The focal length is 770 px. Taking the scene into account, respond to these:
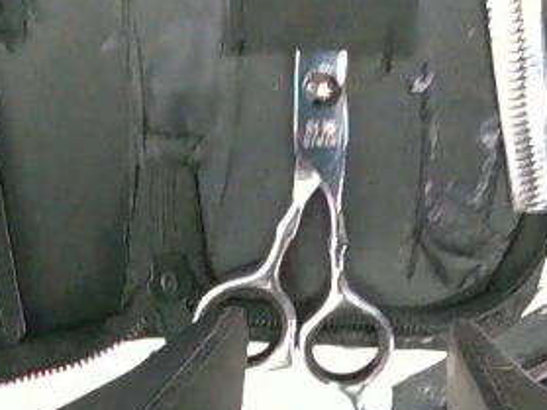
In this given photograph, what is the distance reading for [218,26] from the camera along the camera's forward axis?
179 mm

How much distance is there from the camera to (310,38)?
0.582 feet

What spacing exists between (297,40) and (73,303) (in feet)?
0.263

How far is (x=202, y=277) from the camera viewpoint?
0.196m

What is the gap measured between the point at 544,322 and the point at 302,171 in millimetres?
88

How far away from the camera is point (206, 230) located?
0.194 meters

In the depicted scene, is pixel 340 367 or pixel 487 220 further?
pixel 340 367

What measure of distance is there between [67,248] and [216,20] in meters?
0.062

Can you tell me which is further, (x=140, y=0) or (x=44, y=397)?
(x=44, y=397)

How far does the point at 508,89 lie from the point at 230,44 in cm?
6.5

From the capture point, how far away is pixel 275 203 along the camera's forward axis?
0.194 metres

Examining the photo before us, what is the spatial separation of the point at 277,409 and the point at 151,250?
6.3 centimetres

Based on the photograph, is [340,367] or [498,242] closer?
[498,242]

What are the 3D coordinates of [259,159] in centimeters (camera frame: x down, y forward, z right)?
(-1.1, 19.1, -0.3)

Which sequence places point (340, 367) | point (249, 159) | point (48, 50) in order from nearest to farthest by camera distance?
point (48, 50), point (249, 159), point (340, 367)

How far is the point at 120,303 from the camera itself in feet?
0.620

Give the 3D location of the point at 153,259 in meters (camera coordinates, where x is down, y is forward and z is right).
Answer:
(0.013, 0.190, -0.028)

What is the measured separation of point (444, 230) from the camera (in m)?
0.193

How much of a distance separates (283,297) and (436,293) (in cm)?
4.0

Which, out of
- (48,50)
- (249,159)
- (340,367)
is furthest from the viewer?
(340,367)

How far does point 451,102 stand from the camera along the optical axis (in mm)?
180

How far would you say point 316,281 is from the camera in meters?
0.201

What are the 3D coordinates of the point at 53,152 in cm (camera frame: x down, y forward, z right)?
(-1.1, 17.4, -4.7)
